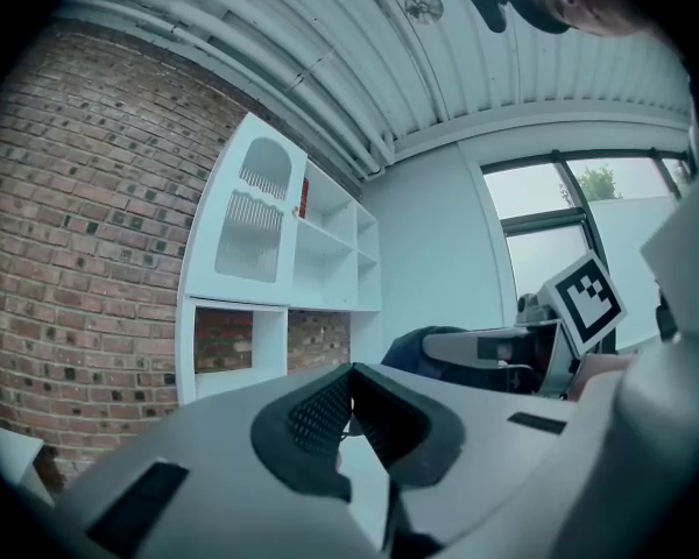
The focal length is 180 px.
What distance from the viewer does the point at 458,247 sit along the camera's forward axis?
3.753 ft

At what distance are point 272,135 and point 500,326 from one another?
1.581m

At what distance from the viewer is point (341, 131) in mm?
1046

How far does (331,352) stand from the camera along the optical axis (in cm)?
111.0

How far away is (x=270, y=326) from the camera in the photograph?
559mm

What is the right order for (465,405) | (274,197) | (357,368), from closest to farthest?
(465,405) < (357,368) < (274,197)

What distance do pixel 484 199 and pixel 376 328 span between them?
49.74 inches

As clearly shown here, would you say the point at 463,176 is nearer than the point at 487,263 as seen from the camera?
No

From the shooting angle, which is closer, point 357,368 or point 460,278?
point 357,368

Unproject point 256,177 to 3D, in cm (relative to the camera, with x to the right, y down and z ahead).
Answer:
(-29.3, -32.2, 47.2)

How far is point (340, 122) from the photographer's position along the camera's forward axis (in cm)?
99.1

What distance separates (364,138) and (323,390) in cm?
189.4

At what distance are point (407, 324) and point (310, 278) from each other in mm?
752

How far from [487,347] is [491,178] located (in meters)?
1.959

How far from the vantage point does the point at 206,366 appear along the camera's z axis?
52.6cm

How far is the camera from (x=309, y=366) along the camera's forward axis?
0.941 metres

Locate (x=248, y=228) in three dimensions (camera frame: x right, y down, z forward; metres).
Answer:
(-0.287, -0.144, 0.451)

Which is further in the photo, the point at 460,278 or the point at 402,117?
the point at 402,117

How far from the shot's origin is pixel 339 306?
0.766m

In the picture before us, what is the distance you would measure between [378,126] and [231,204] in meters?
1.684

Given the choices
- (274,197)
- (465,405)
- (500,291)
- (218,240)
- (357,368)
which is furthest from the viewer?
(500,291)

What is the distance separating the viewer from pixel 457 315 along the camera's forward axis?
1.065 metres

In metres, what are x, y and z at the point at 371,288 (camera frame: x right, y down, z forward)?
(0.138, 0.056, 1.114)
